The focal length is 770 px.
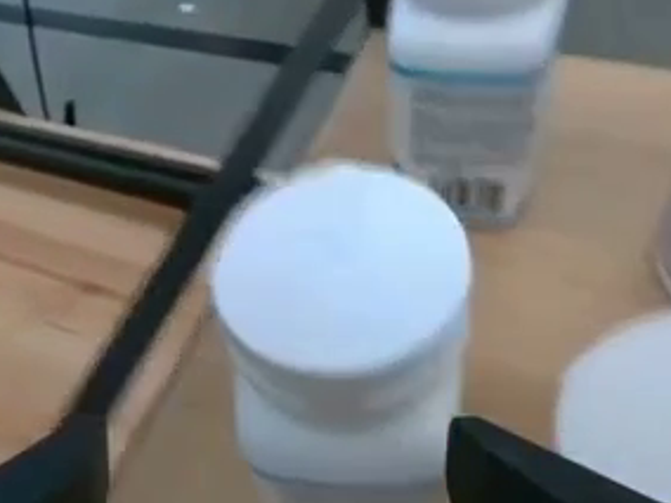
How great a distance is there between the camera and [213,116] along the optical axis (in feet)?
5.984

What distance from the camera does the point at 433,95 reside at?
0.190m

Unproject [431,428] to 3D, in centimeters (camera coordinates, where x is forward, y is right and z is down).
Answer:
(12.5, 1.5, 2.9)

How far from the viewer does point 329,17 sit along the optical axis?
24.0 cm

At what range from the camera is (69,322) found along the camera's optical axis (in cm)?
39.9

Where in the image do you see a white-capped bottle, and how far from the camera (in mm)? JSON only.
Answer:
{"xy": [343, 357], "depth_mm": 109}

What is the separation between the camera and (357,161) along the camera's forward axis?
241 millimetres

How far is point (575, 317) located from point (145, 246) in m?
0.281

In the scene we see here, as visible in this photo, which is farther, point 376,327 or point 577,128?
point 577,128

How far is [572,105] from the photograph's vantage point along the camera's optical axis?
250 millimetres

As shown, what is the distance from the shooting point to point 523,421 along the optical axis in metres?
0.187

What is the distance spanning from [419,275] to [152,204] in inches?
13.99

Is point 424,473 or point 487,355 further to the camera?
point 487,355

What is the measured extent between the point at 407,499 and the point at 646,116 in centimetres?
15.7

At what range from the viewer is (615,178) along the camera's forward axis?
9.09 inches

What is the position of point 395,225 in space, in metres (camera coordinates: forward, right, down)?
(0.121, 0.009, -0.004)

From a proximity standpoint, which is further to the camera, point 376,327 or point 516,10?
point 516,10

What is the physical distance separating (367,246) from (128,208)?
1.159 feet
